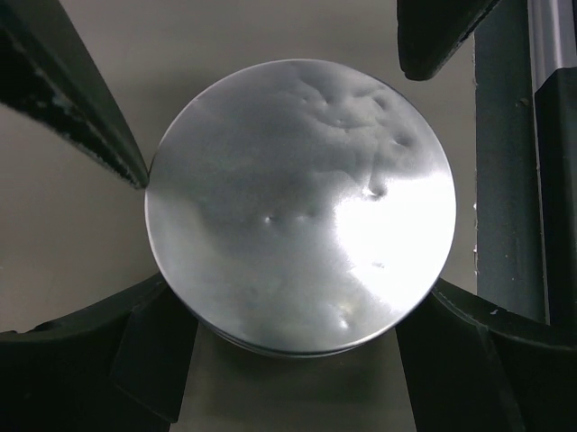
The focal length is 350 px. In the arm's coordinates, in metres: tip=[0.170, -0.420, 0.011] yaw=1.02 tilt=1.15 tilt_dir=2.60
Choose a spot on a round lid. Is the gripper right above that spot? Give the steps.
Round lid: pixel (301, 209)
Where the gripper would land: (295, 261)
Offset right in the image ≈ 0.004 m
Offset up in the image ≈ 0.003 m
Image right, in the arm's axes = (cos(yaw), sin(yaw)) = (cos(1.02), sin(1.02)) = (0.523, 0.852)
Image up, in the arm's axes = (-sin(yaw), cos(yaw)) = (-0.852, 0.523)
Move = offset right × image right + offset up × image up = 0.004 × (0.523, 0.852) + 0.003 × (-0.852, 0.523) = (0.000, 0.005) m
Target = tip + move = (0.170, -0.420) + (0.000, 0.005) = (0.170, -0.415) m
Length of the move = √(0.000² + 0.005²) = 0.005 m
Lined up (within 0.02 m)? 0.005 < 0.02, so yes
